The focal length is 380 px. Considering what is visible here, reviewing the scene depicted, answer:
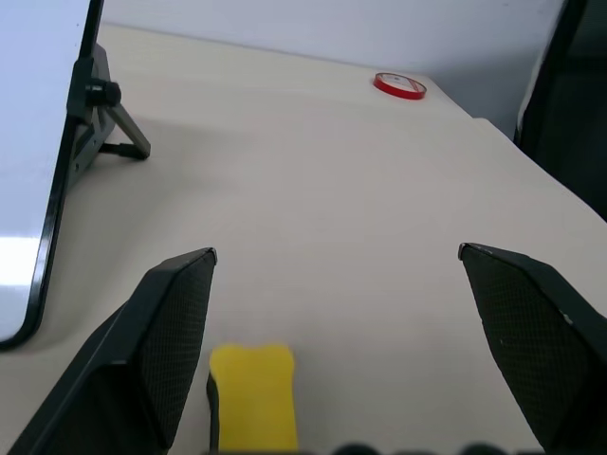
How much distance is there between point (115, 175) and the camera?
260 mm

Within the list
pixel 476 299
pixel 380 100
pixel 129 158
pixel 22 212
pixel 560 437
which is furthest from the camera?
pixel 380 100

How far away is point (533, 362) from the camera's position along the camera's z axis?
0.236 feet

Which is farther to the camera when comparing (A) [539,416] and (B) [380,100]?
(B) [380,100]

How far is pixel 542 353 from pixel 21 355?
18.4 centimetres

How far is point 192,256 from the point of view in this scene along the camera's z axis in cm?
9.2

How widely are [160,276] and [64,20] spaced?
0.197 metres

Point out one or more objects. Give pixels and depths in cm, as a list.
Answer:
- eraser (251, 393): 13.9 cm

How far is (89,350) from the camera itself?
0.199 feet

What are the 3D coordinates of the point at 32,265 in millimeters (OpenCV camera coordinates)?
(-120, 18, 166)

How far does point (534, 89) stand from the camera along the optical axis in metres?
0.584

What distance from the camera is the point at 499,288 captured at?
0.085 metres

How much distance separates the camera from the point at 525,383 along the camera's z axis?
0.244 feet

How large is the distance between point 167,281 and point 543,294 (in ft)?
0.237

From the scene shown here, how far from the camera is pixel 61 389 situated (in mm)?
57

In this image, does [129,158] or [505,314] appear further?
[129,158]

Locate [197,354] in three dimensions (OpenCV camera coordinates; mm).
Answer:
(-25, 32, 92)
